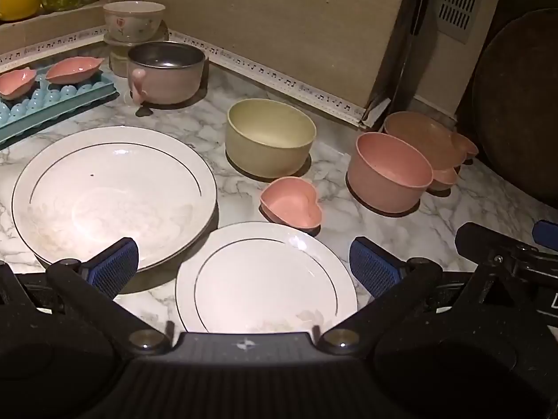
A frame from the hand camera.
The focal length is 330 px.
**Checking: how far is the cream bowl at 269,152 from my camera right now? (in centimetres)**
About 37 cm

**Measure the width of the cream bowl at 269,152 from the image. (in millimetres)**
About 100 mm

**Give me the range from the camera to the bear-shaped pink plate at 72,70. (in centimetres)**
About 45 cm

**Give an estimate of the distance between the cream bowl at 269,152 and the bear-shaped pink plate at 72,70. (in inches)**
About 13 in

